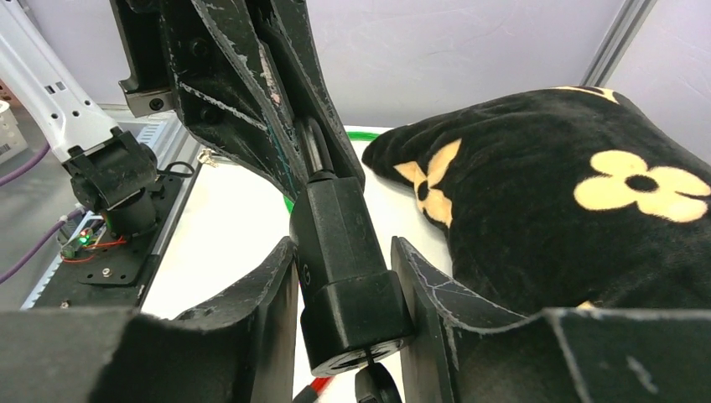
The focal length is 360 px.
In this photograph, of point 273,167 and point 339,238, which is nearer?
point 339,238

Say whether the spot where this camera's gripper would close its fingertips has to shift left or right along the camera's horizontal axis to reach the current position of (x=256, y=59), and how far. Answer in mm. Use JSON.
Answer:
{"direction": "left", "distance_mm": 32}

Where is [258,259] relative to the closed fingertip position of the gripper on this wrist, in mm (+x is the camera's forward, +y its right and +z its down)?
(346, -128, 60)

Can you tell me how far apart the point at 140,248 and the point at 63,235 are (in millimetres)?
120

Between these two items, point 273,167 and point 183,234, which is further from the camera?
point 183,234

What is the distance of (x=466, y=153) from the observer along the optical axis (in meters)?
0.472

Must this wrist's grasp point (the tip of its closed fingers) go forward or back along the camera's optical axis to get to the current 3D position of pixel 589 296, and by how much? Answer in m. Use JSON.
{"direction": "forward", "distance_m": 0.158}

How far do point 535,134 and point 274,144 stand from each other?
0.381 meters

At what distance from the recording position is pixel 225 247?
1.657 feet

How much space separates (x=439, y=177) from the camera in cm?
50.7

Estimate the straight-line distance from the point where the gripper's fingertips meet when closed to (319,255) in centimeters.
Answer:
4.8

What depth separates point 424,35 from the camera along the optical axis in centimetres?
64.1

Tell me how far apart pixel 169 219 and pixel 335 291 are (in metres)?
0.512

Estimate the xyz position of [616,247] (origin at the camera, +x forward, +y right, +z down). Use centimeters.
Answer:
(31.1, 22.8, 3.9)

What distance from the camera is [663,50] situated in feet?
1.839

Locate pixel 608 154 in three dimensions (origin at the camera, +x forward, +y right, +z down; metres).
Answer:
(0.371, 0.263, -0.049)

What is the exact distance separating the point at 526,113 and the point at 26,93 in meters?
0.557

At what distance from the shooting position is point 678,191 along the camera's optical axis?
1.086 feet

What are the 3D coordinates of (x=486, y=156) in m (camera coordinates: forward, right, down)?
(0.446, 0.164, -0.057)

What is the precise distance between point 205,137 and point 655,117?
691mm

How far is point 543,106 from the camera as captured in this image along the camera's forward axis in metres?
0.459

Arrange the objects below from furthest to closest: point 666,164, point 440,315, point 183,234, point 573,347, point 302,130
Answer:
1. point 183,234
2. point 666,164
3. point 302,130
4. point 440,315
5. point 573,347

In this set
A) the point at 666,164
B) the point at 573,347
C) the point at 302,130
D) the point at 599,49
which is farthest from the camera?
the point at 599,49

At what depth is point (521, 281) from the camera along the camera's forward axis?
14.53 inches

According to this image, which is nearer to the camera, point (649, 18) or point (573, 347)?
point (573, 347)

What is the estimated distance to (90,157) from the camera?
39.5cm

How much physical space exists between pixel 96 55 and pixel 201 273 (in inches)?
19.07
